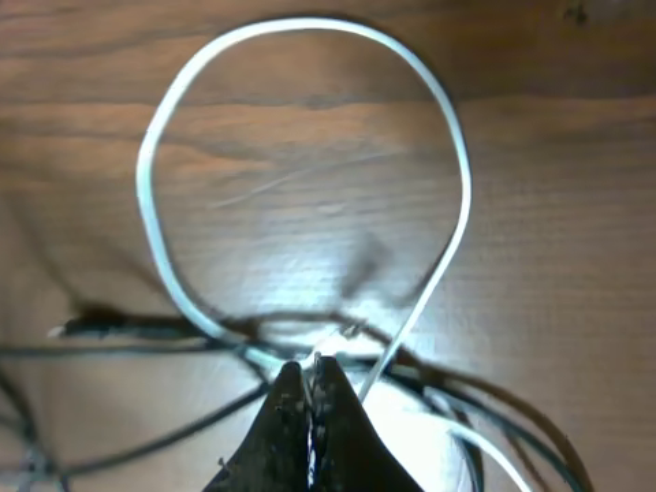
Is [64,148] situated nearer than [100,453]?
Yes

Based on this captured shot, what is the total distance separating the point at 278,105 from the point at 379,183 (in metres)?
0.047

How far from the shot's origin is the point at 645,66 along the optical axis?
14.1cm

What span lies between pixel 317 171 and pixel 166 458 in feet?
0.546

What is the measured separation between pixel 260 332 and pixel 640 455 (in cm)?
15.3

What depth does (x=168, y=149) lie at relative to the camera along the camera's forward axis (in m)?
0.176

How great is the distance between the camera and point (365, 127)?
6.31 inches

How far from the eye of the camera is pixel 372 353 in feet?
0.601

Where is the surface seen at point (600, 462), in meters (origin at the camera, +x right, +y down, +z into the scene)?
(0.105, 0.084, 0.177)

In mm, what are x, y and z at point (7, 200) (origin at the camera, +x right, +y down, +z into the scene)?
(-151, -22, 198)

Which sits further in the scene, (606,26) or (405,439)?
(405,439)

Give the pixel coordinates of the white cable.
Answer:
[304, 25]

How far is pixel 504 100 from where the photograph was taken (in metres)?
0.150

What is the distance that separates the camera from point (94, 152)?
0.599ft

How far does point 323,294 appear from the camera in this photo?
0.181m

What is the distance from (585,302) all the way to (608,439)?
0.056 metres

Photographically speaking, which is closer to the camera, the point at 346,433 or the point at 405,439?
the point at 346,433

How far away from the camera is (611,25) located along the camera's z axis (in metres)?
0.140

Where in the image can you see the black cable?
(126, 328)
